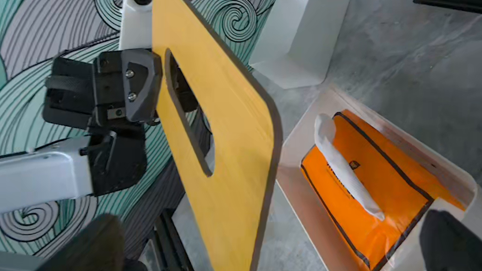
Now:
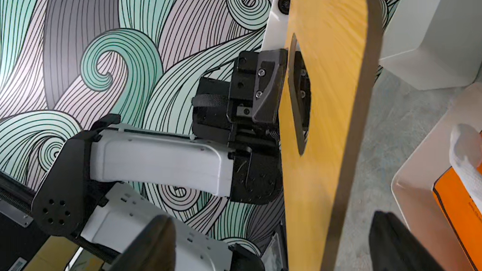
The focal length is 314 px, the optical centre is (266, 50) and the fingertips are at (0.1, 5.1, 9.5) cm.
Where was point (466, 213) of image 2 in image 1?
[325, 177]
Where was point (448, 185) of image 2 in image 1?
[312, 159]
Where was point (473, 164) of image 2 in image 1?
[330, 141]
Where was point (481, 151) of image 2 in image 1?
[334, 131]
